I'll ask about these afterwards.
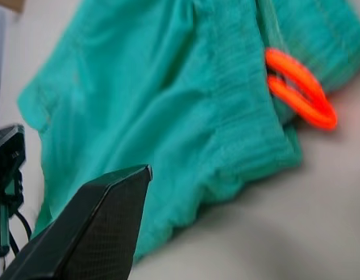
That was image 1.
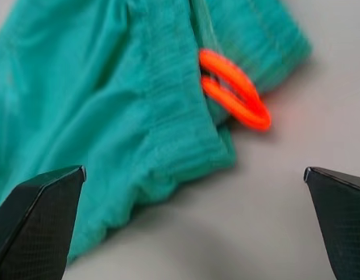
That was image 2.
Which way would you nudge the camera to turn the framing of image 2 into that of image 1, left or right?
left
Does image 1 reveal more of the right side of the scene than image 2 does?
no
